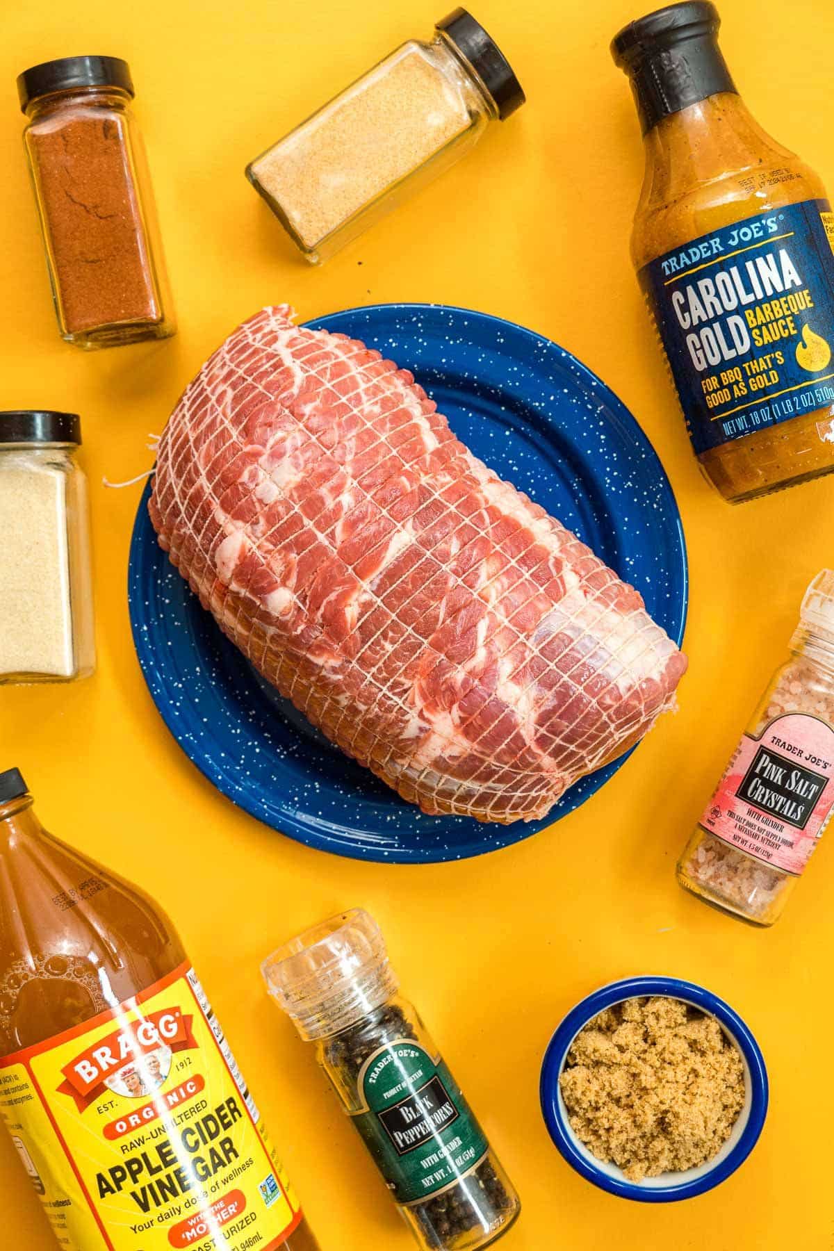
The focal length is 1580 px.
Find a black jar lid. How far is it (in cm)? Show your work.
Pixel: (73, 76)
Endpoints: (18, 84), (129, 69)
Apparent size = √((129 - 18)² + (84 - 69)²) = 112 px
Actual size ≈ 4.3 cm
Depth = focal length · actual size / apparent size = 1580 · 4.3 / 112 = 60.7 cm
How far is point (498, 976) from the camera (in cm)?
64.3
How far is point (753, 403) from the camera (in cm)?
58.0
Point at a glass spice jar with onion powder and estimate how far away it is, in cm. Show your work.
Pixel: (386, 134)
Endpoints: (279, 219), (497, 49)
Apparent size = √((497 - 279)² + (219 - 49)²) = 276 px
Actual size ≈ 10.7 cm
Depth = focal length · actual size / apparent size = 1580 · 10.7 / 276 = 61.3 cm
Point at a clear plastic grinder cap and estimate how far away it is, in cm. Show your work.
Pixel: (331, 974)
Endpoints: (283, 1008), (381, 936)
Apparent size = √((381 - 283)² + (1008 - 936)²) = 122 px
Actual size ≈ 4.8 cm
Depth = focal length · actual size / apparent size = 1580 · 4.8 / 122 = 62.2 cm
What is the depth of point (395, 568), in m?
0.550
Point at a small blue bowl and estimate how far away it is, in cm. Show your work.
Pixel: (668, 1180)
Endpoints: (573, 1010), (733, 1172)
Apparent size = √((733 - 573)² + (1172 - 1010)²) = 228 px
Actual size ≈ 8.6 cm
Depth = focal length · actual size / apparent size = 1580 · 8.6 / 228 = 59.6 cm
